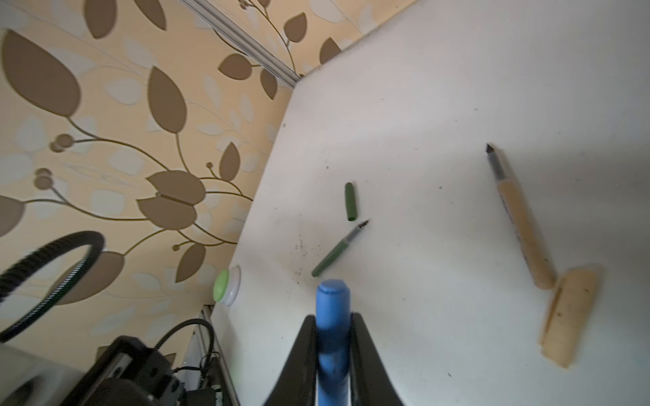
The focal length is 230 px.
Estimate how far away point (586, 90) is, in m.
0.181
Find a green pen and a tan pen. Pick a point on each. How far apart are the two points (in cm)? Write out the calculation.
Green pen: pixel (344, 243), depth: about 31.4 cm
Tan pen: pixel (542, 274), depth: about 16.1 cm
Difference in the image plane: about 13.3 cm
Depth difference = 31.4 - 16.1 = 15.3 cm
Total distance = sqrt(difference in the image plane^2 + depth difference^2) = sqrt(13.3^2 + 15.3^2) = 20.3 cm
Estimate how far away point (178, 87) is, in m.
0.606
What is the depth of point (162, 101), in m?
0.588
